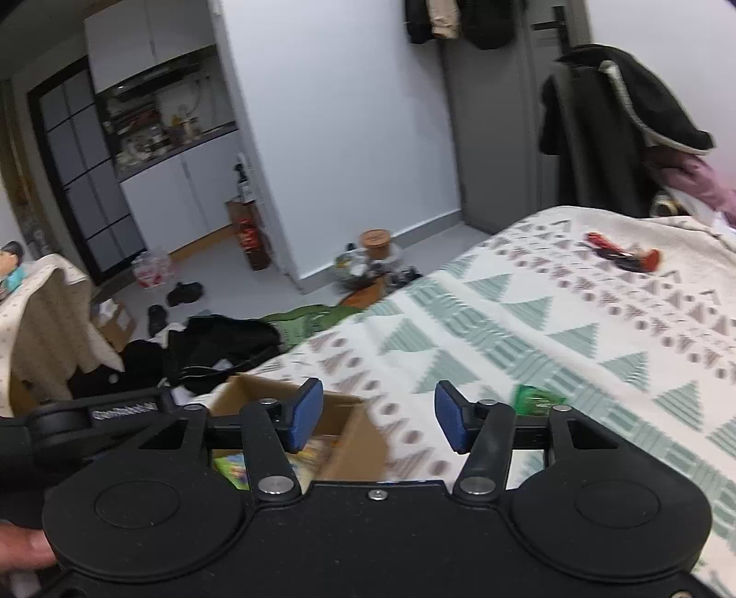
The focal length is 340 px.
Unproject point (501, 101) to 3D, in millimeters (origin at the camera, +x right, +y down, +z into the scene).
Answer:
(513, -836, 1191)

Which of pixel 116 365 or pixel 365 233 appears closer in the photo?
pixel 116 365

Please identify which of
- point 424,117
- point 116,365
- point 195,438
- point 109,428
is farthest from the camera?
point 424,117

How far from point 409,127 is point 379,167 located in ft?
0.81

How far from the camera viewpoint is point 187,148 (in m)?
1.95

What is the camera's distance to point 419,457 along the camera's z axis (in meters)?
0.32

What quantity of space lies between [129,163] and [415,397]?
2.59 m

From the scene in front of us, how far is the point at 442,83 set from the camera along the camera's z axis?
4.532 ft

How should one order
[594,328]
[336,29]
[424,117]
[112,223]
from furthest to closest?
[112,223]
[424,117]
[336,29]
[594,328]

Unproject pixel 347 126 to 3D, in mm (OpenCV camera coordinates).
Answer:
(-125, -718, 1277)

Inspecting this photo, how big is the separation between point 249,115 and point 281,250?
63.8 centimetres

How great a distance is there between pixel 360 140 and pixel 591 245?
1091mm

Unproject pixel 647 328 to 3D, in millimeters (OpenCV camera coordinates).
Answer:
(361, 35, 356)

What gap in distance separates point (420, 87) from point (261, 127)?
0.74 meters

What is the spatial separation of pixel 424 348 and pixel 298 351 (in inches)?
7.05

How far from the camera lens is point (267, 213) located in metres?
1.43

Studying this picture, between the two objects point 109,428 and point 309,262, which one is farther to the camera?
point 309,262

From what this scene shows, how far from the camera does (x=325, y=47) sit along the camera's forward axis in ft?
3.49

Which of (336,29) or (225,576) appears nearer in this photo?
(225,576)

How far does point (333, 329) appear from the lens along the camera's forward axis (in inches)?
20.00

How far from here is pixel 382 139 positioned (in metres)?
1.38

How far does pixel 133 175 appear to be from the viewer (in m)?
1.80

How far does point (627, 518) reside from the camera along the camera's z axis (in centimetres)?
3.8
